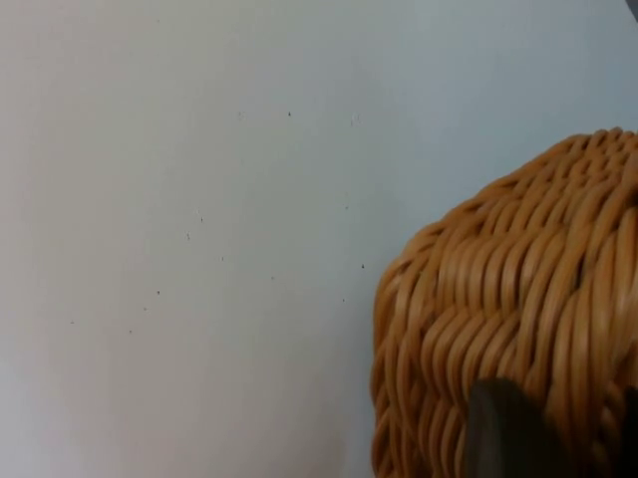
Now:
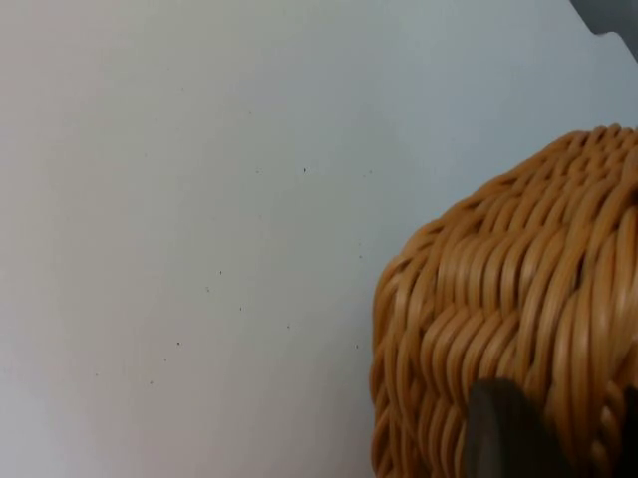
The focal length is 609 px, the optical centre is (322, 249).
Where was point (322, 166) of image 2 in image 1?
[306, 111]
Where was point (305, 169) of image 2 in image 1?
[288, 114]
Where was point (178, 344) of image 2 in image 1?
[156, 291]
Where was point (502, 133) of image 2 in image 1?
[493, 83]
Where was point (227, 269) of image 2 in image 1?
[206, 215]
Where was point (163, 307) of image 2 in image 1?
[139, 253]
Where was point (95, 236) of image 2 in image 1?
[65, 177]
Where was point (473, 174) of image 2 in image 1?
[461, 125]
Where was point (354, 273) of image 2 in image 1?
[338, 223]
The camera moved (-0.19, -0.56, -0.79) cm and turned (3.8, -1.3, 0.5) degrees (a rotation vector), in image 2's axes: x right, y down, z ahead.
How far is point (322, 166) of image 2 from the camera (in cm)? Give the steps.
Match in image 1: (306, 111)
Lens distortion: small
With the camera's turn undone = (306, 111) rotated by (-3.8, 1.3, -0.5) degrees = (319, 153)
Parallax in y = 153 - 166 = -13 px
Pixels from centre = 153 - 249 = -96 px
Depth = (focal length * move down - pixels from centre * move ahead) / parallax = (609 * (-0.56) - (-96) * (-0.79)) / (-13) = (-341.04 - 75.84) / (-13) = -416.88 / (-13) = 32.1 cm
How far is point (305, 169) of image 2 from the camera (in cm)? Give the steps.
Match in image 1: (288, 114)
Lens distortion: small
With the camera's turn undone = (288, 114) rotated by (-3.8, 1.3, -0.5) degrees = (301, 156)
Parallax in y = 156 - 169 = -13 px
Pixels from centre = 156 - 249 = -93 px
Depth = (focal length * move down - pixels from centre * move ahead) / parallax = (609 * (-0.56) - (-93) * (-0.79)) / (-13) = (-341.04 - 73.47) / (-13) = -414.51 / (-13) = 31.9 cm
